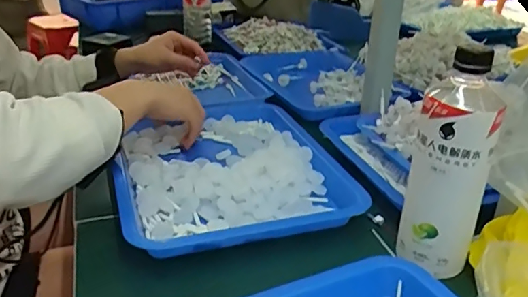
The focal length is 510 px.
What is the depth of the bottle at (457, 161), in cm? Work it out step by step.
Edge pixels: (482, 46), (425, 269)
Real size ≈ 20.5 cm
Apparent size = √((482 - 425)² + (269 - 46)²) = 230 px
Depth = focal length · real size / apparent size = 510 · 20.5 / 230 = 45.5 cm
